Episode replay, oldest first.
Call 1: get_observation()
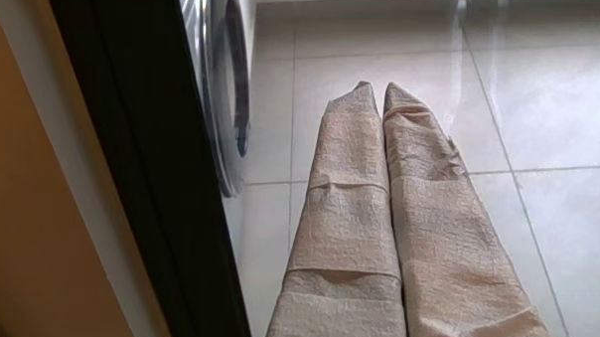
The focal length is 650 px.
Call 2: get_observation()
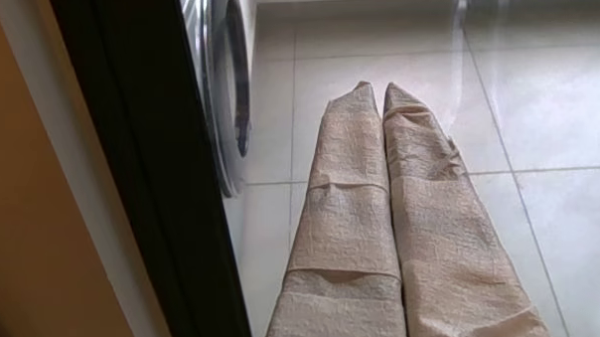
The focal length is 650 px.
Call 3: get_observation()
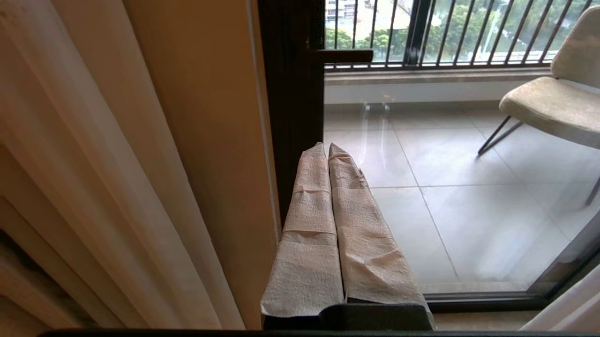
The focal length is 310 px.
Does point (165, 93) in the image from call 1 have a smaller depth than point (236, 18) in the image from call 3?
no
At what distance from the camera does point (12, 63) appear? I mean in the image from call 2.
18.8 in
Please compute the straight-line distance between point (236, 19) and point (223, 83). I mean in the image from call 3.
3.3 in
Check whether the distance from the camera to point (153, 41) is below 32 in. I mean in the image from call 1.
yes
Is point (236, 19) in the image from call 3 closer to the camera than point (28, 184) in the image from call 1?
yes
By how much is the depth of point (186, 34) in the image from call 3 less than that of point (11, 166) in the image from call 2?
5.9 in
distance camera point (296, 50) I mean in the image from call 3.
18.8 in
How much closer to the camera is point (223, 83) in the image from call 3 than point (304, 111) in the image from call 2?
51.7 in
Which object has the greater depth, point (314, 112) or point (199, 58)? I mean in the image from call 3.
point (314, 112)
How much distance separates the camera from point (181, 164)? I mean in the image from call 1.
26.0 in
